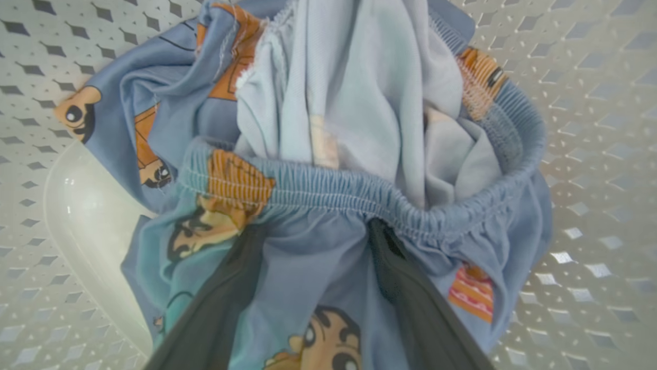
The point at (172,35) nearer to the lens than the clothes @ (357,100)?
No
